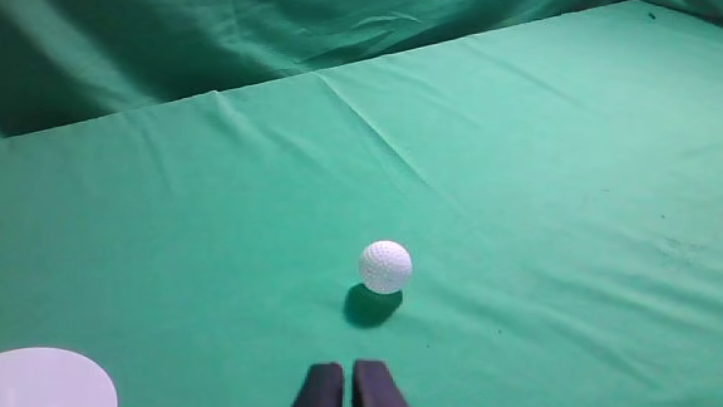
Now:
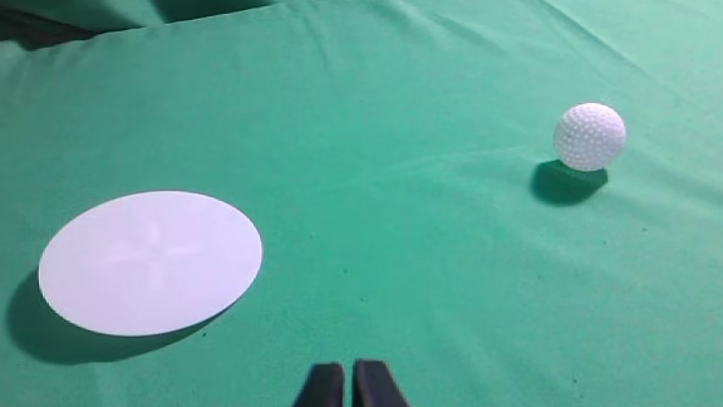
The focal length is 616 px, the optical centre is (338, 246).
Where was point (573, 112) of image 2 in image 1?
[370, 250]
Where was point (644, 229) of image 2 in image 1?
[428, 345]
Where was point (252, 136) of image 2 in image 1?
[100, 272]
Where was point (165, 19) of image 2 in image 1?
[0, 133]
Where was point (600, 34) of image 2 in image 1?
[399, 148]
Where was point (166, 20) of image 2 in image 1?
[2, 135]
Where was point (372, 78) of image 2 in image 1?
[209, 200]
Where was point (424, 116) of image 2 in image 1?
[257, 241]
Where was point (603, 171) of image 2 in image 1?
[399, 292]
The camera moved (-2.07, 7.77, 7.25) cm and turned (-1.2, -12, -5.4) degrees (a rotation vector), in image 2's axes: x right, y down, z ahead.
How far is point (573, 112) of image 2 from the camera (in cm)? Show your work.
Match in image 1: (370, 250)
Lens distortion: small
Corrected for the turn = (370, 250) rotated by (1.2, 12, 5.4) degrees = (503, 246)
Parallax in y = 246 − 112 = 134 px
Pixels from centre = 246 − 246 = 0 px
Depth = (focal length × move down − pixels from centre × move ahead) ÷ parallax = (616 × 7.77 − 0 × 7.25) ÷ 134 = (4786.32 − 0) ÷ 134 = 4786.32 ÷ 134 = 35.7 cm
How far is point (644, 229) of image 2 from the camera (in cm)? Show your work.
Match in image 1: (428, 345)
Lens distortion: small
Corrected for the turn = (428, 345) rotated by (1.2, 12, 5.4) degrees = (555, 351)
Parallax in y = 351 − 229 = 122 px
Pixels from centre = 351 − 246 = 105 px
Depth = (focal length × move down − pixels from centre × move ahead) ÷ parallax = (616 × 7.77 − 105 × 7.25) ÷ 122 = (4786.32 − 761.25) ÷ 122 = 4025.07 ÷ 122 = 33.0 cm
